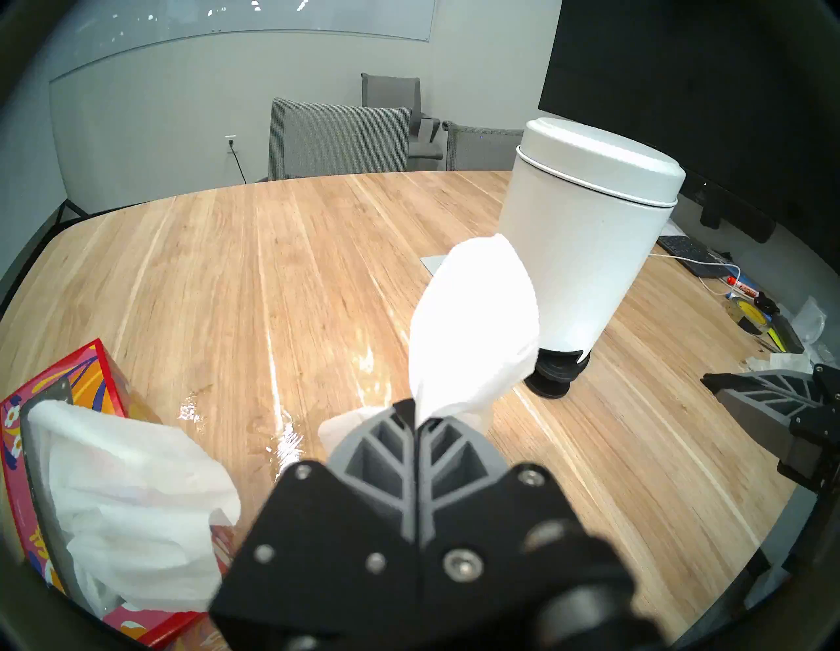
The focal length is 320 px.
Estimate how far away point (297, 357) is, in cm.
37.8
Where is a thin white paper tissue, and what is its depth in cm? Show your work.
Location: (473, 342)
Endpoints: (410, 326), (538, 338)
Size in the image = √((538 - 410)² + (338 - 326)²) = 129 px
Physical size ≈ 5.1 cm
Distance from the camera = focal length · physical size / size in the image = 320 · 5.1 / 129 = 12.7 cm
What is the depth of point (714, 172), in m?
0.716
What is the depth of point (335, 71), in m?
2.036
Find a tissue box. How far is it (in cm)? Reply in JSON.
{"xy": [109, 389], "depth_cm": 18.2}
